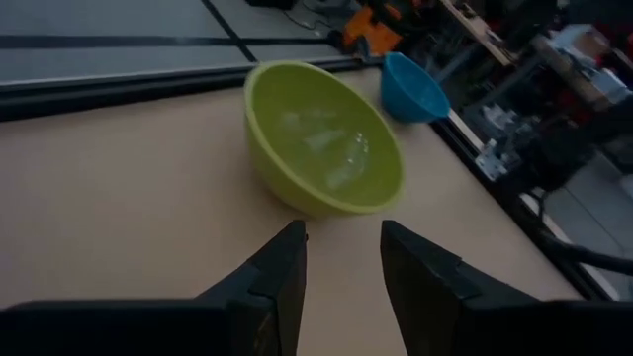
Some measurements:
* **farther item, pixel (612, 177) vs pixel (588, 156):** pixel (612, 177)
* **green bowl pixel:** (321, 138)
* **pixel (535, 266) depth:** 577 mm
